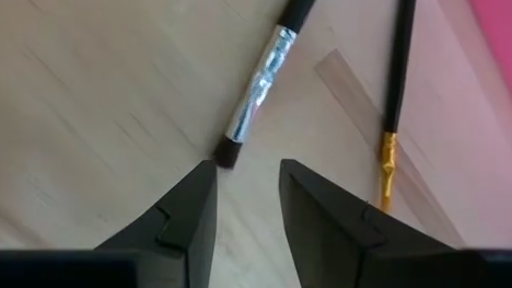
### Give the two-axis move, ignoring depth, that centers the gripper on the dark-handled brush at (292, 24). Measure in metres.
0.014 right and 0.042 up

### What's the lateral misalignment of the slimmer brush at (402, 42) relative to the jaws? Measure in metres.
0.059 right

### Distance the end effector must still advance to draw even with the slimmer brush at (402, 42)? Measure in metres.
0.037

